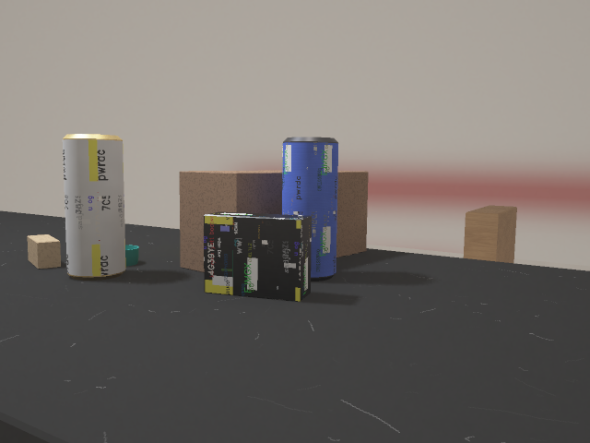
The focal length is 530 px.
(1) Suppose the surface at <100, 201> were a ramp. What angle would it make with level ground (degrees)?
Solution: 90
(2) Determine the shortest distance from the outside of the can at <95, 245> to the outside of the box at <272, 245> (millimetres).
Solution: 102
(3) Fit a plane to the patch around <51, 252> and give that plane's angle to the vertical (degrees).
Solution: 0
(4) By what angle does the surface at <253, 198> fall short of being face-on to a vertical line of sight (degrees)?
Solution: 90
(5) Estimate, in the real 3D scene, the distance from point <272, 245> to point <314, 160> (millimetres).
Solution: 100
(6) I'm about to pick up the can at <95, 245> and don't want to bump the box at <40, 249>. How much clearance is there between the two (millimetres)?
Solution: 36
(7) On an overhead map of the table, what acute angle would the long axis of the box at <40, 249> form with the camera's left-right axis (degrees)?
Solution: 54
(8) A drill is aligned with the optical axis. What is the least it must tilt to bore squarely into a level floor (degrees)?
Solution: 84
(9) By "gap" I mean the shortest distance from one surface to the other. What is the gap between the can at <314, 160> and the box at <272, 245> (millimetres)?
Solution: 39
